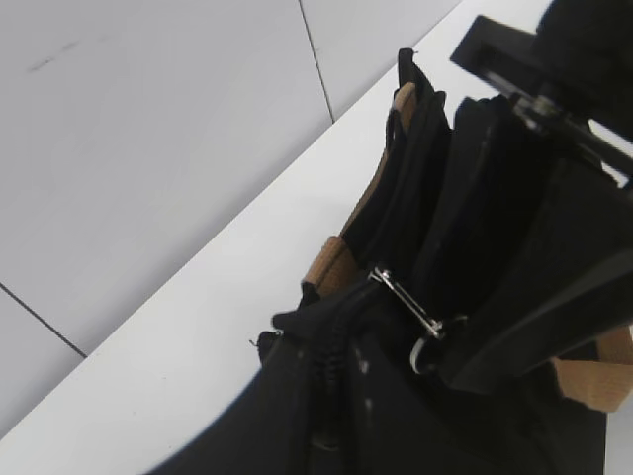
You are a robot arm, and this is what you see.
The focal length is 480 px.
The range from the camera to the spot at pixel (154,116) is 424 millimetres.
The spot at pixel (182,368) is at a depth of 353 millimetres.
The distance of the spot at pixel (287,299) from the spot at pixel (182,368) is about 90 millimetres.
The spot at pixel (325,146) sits 492 millimetres from the camera.
